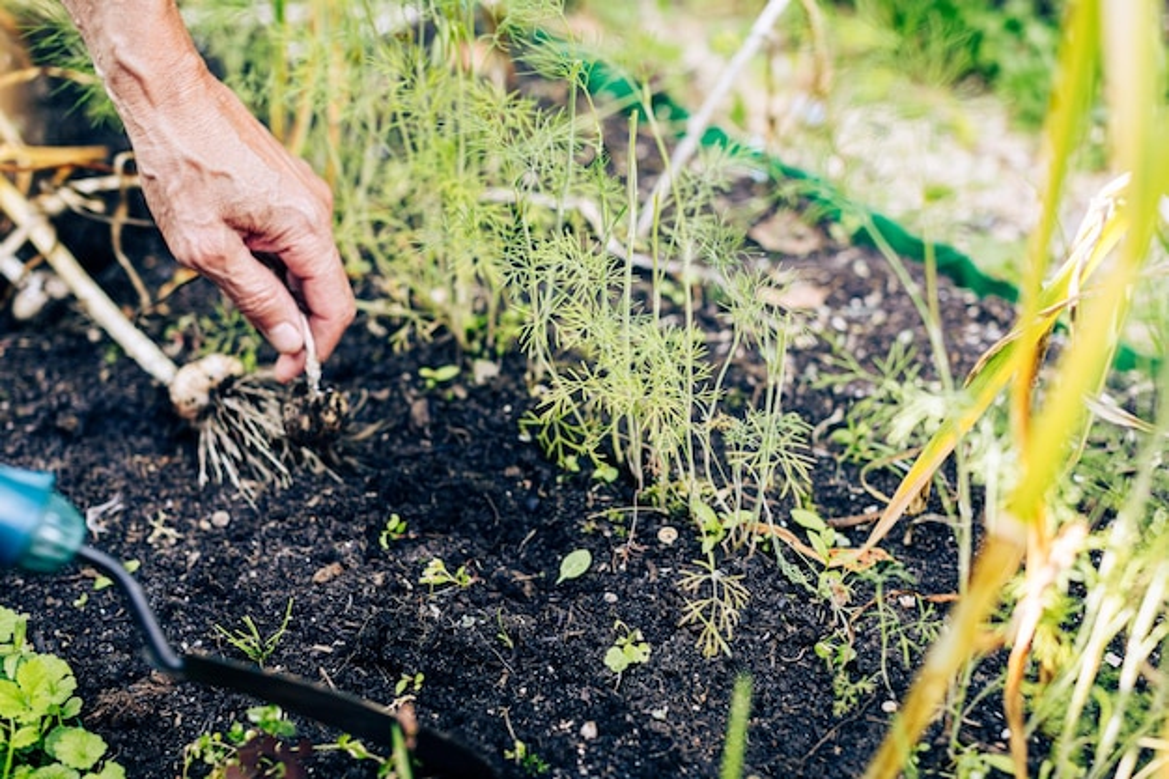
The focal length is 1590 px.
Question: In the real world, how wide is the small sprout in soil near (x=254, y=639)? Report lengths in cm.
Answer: It's about 3.5 cm across.

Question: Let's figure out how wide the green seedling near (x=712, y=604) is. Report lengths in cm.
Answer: Looks like 3.9 cm.

